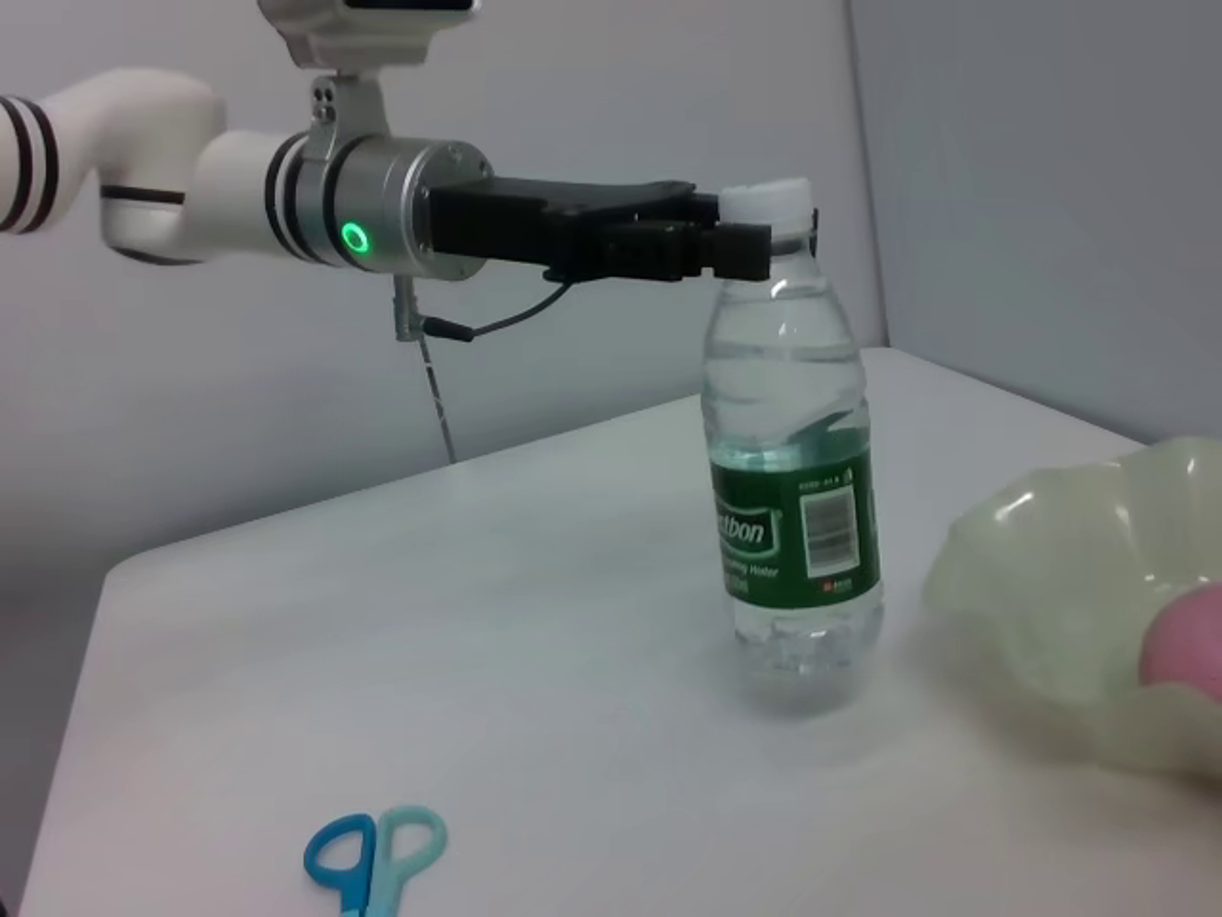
Is the width of the bottle at pixel (787,415) above 100mm? Return JSON.
Answer:
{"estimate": false}
